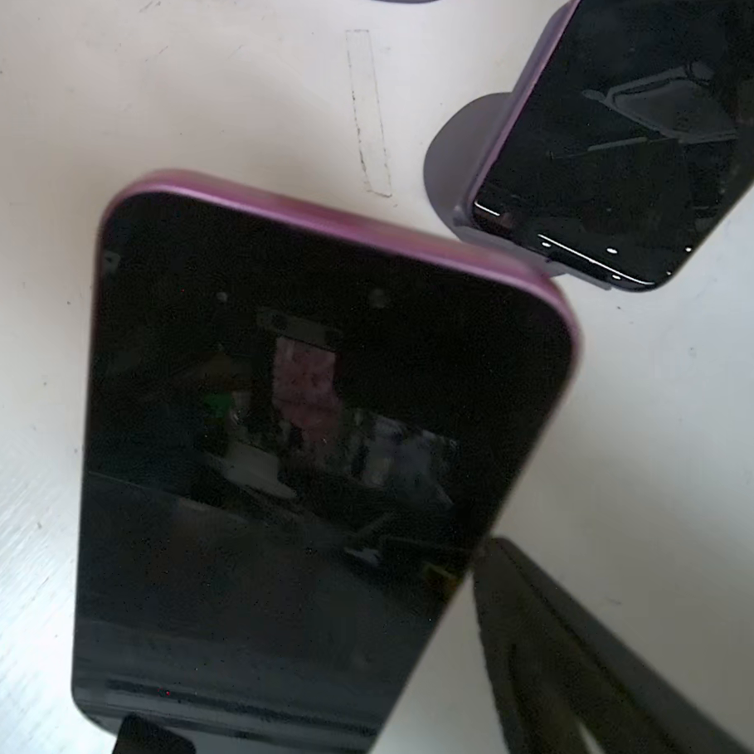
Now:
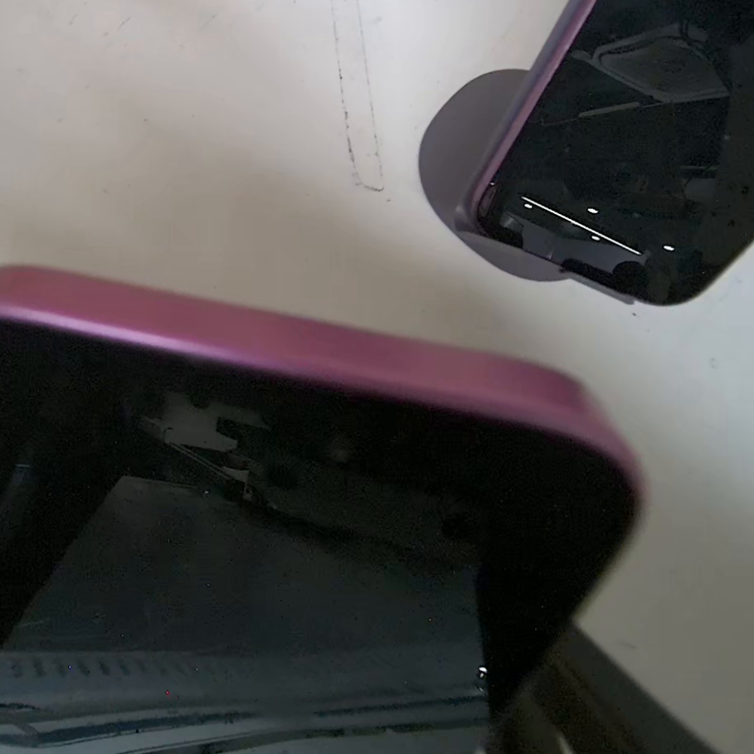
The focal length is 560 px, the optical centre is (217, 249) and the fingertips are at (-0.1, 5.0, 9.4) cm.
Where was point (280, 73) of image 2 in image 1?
[300, 94]
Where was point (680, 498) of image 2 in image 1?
[662, 477]
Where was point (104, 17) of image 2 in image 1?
[145, 45]
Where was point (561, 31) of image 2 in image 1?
[539, 54]
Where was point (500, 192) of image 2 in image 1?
[491, 189]
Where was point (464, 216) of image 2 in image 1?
[462, 214]
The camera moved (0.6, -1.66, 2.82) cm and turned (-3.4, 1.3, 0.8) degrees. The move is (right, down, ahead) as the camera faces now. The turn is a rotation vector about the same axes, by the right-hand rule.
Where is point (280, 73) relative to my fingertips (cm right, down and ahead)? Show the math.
Same point in image 1: (300, 94)
Lens distortion: small
Corrected for the turn = (300, 94) rotated by (3.4, -1.3, -0.8) degrees = (286, 57)
Disparity in y = 57 − 73 = -16 px
Pixels from centre = 57 − 249 = -192 px
Depth = (focal length × move down − pixels from centre × move ahead) / disparity = (560 × (-1.66) − (-192) × 2.82) / (-16) = (-929.6 − (-541.44)) / (-16) = -388.16 / (-16) = 24.3 cm
Right of the camera ≈ 2.7 cm
Down from the camera ≈ -7.2 cm
Offset = (right, down, depth) − fingertips = (2.7, -7.2, 24.3) − (-0.1, 5.0, 9.4) = (2.8, -12.2, 14.9) cm
Would the fingertips close on that exact spot? no
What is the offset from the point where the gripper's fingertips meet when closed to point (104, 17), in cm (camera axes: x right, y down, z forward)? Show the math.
Same point in image 1: (145, 45)
Lens distortion: small
Corrected for the turn = (145, 45) rotated by (3.4, -1.3, -0.8) degrees = (127, 7)
Disparity in x = 127 − 104 = 23 px
Pixels from centre = 127 − 217 = -90 px
Depth = (focal length × move right − pixels from centre × move ahead) / disparity = (560 × 0.6 − (-90) × 2.82) / 23 = (336 − (-253.8)) / 23 = 589.8 / 23 = 25.6 cm
Right of the camera ≈ -5.2 cm
Down from the camera ≈ -10.0 cm
Offset = (right, down, depth) − fingertips = (-5.2, -10.0, 25.6) − (-0.1, 5.0, 9.4) = (-5.1, -15.0, 16.2) cm
Would the fingertips close on that exact spot? no
